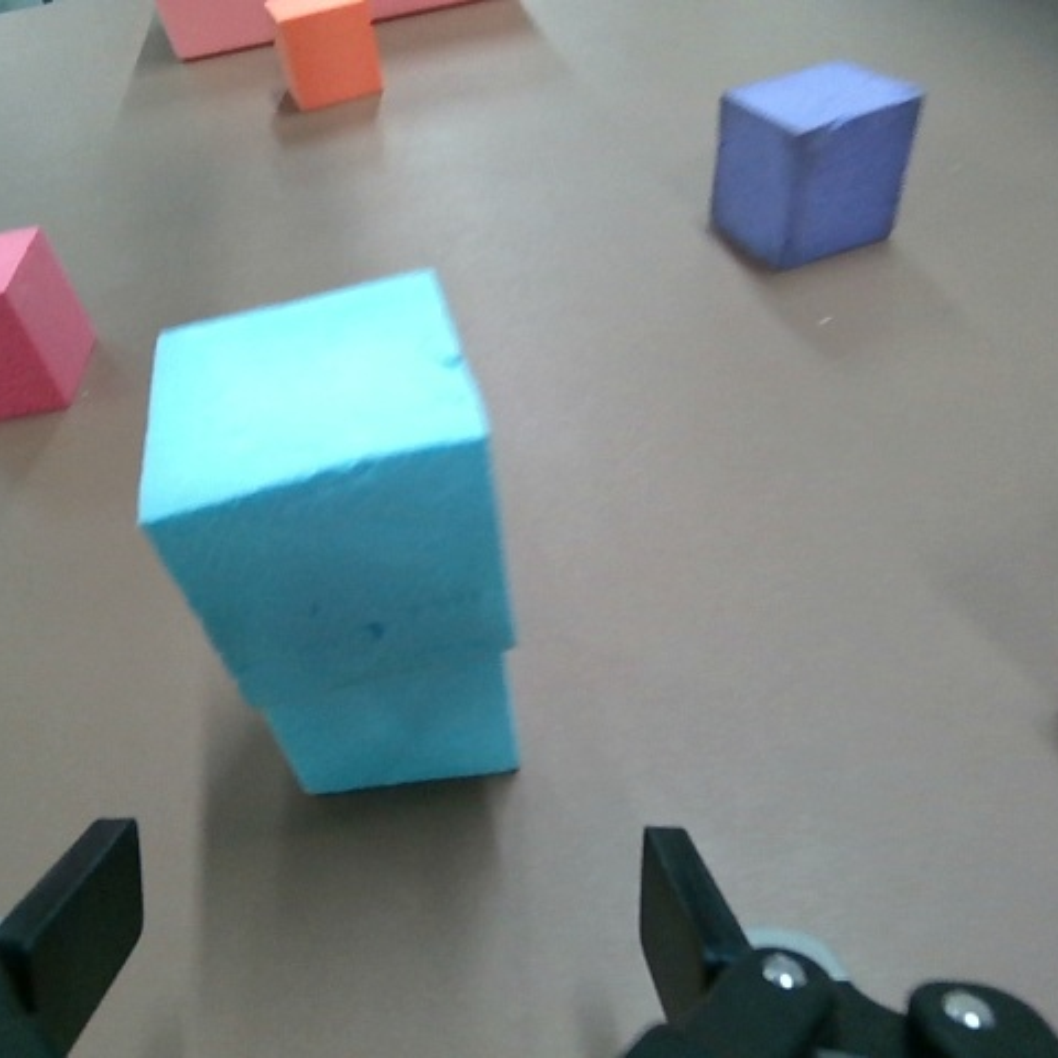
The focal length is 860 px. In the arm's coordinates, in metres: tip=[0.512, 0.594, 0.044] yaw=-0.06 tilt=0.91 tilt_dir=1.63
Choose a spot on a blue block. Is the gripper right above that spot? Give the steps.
Blue block: pixel (814, 142)
Spot straight below the gripper: (443, 942)
Error right in the picture: about 0.162 m
Error up in the picture: about 0.281 m
Picture right, in the arm's axes = (cos(yaw), sin(yaw)) = (cos(-0.06), sin(-0.06)) = (0.998, -0.060)
Picture up, in the arm's axes = (-sin(yaw), cos(yaw)) = (0.060, 0.998)
Move = error right * picture right + error up * picture up = 0.162 * (0.998, -0.060) + 0.281 * (0.060, 0.998) = (0.179, 0.271) m
Target = tip + move = (0.512, 0.594) + (0.179, 0.271) = (0.691, 0.865) m
Length of the move = sqrt(0.179^2 + 0.271^2) = 0.325 m
Lined up (within 0.02 m)? 0.325 >= 0.02, so no
